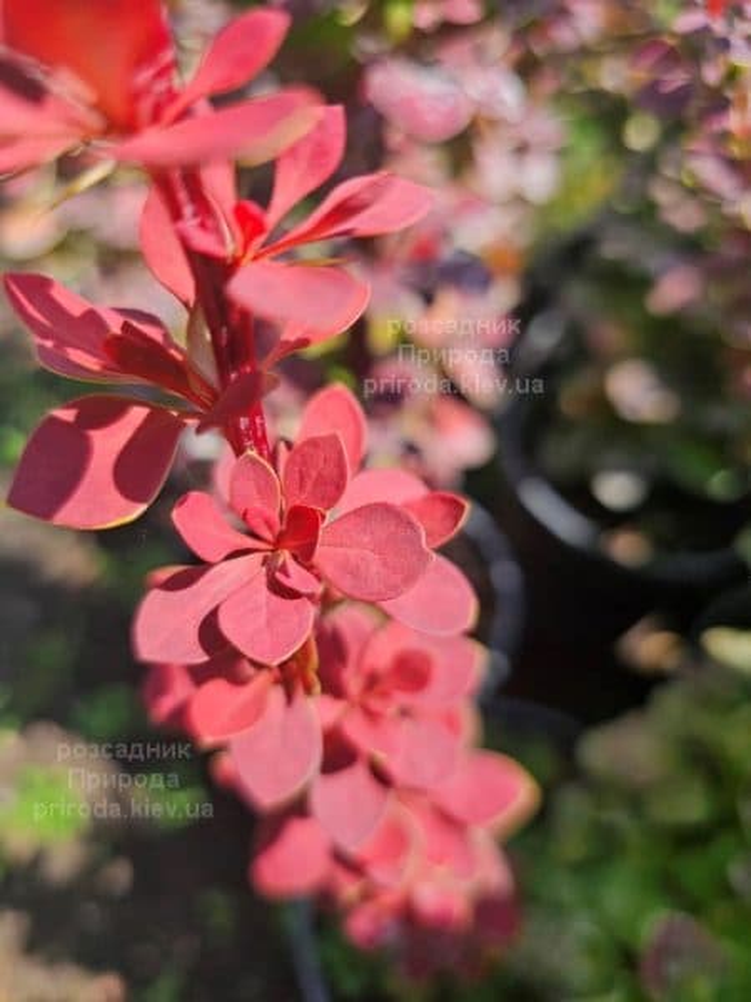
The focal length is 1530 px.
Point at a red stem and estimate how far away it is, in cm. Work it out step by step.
Pixel: (217, 304)
Edge pixels: (181, 171), (264, 458)
Apparent span = sqrt((264 - 181)**2 + (458 - 171)**2) = 299 px
Real span ~ 4.0 cm
Distance from the camera = focal length * real span / apparent span = 1530 * 4.0 / 299 = 20.5 cm
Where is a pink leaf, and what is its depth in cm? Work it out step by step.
Pixel: (226, 134)
Edge pixels: (115, 157), (319, 112)
Apparent span = sqrt((319 - 115)**2 + (157 - 112)**2) = 209 px
Real span ~ 2.2 cm
Distance from the camera = focal length * real span / apparent span = 1530 * 2.2 / 209 = 16.1 cm
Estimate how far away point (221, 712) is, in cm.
24.9
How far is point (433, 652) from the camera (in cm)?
28.7
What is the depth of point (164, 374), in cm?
21.0
